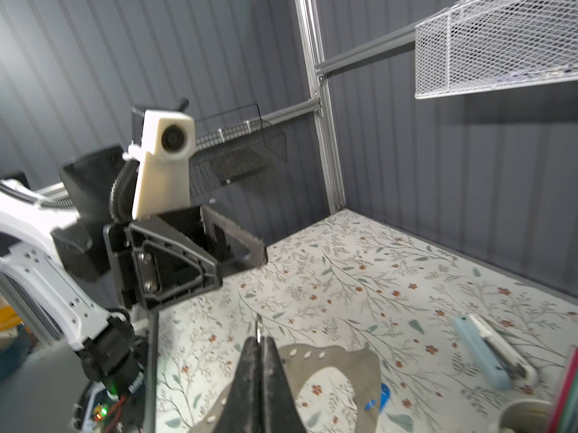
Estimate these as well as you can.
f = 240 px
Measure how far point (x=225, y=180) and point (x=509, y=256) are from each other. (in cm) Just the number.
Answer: 65
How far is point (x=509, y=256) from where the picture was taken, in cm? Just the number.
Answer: 56
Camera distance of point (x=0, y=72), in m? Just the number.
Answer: 0.46
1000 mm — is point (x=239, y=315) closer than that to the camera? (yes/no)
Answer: Yes
